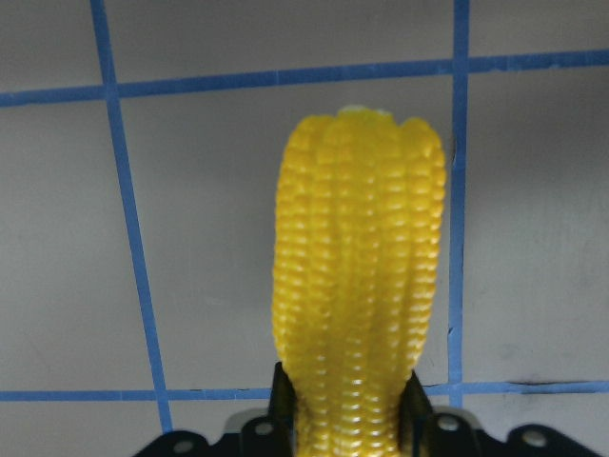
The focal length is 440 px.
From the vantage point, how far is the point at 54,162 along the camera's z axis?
31.9 cm

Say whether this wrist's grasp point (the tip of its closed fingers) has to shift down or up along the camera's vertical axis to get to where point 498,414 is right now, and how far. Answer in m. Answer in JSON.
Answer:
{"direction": "down", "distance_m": 0.091}

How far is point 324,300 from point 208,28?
0.23 metres

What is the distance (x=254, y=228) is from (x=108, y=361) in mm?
168

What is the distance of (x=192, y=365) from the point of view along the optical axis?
0.35 meters

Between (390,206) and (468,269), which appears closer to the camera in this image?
(390,206)

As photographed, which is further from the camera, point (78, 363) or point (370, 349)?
point (78, 363)

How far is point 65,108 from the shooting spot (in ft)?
1.01

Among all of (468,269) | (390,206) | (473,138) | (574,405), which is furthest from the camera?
(574,405)

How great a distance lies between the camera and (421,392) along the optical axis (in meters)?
0.13

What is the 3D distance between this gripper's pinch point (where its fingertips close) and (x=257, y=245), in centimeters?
17.9

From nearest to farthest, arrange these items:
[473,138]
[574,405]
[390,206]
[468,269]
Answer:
[390,206] → [473,138] → [468,269] → [574,405]

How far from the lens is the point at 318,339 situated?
13.2 centimetres

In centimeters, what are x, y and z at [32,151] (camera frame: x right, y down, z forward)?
(-20.0, -5.5, 31.8)

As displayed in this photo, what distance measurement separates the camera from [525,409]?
0.35 meters

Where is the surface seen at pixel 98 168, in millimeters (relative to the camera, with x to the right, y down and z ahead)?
(-152, -43, 318)

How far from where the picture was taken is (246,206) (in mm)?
319

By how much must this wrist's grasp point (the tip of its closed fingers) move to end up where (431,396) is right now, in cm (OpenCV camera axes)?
(8.6, 7.6, 18.9)

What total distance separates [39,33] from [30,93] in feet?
0.13

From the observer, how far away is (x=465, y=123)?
29.7cm

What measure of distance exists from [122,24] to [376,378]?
282 millimetres

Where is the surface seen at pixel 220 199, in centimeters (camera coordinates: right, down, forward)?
(-6.4, -2.1, 31.9)

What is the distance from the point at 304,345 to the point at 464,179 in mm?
216

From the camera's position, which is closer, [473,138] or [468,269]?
[473,138]

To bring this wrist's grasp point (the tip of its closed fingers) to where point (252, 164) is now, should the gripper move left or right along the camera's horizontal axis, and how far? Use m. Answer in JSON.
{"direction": "left", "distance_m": 0.051}

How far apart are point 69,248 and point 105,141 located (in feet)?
0.29

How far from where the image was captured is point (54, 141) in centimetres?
31.5
